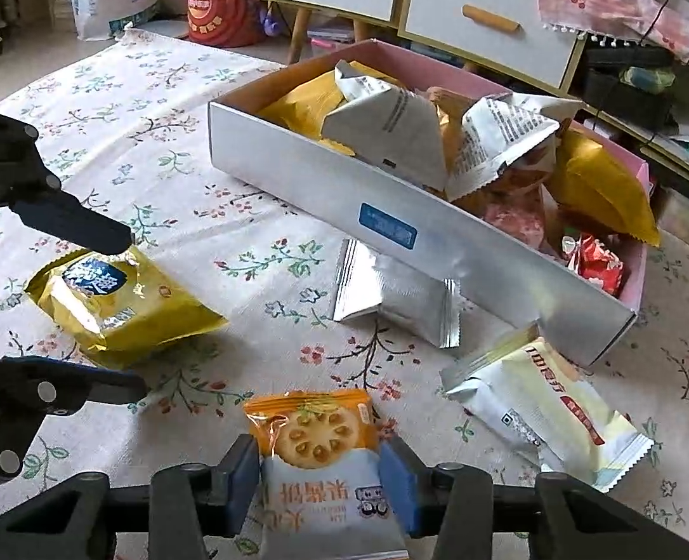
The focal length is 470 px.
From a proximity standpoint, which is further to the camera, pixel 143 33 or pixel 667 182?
pixel 667 182

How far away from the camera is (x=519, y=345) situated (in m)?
0.209

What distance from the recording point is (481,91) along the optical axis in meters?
0.352

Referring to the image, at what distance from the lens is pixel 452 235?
0.217 meters

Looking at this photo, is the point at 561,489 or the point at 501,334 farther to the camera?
the point at 501,334

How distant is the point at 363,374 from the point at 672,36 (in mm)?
951

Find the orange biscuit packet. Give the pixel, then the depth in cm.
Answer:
(321, 482), 13.1 cm

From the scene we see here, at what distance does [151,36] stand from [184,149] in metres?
0.273

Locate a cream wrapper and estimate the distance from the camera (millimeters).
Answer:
[556, 413], 179 millimeters

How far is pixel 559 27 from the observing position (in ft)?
2.541

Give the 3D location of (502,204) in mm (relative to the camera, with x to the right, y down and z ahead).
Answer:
(88, -44, 251)

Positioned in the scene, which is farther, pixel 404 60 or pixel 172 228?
pixel 404 60

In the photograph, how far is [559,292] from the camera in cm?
20.0

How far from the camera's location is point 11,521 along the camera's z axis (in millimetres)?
57

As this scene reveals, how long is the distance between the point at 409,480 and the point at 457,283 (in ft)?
0.474

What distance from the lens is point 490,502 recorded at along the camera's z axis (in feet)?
0.257

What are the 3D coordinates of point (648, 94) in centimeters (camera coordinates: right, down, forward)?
(60.0, -38.5, 74.3)

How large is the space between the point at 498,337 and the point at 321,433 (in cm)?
11.4

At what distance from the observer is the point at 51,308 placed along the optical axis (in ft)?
0.576

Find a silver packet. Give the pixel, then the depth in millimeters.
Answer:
[394,298], 207 millimeters
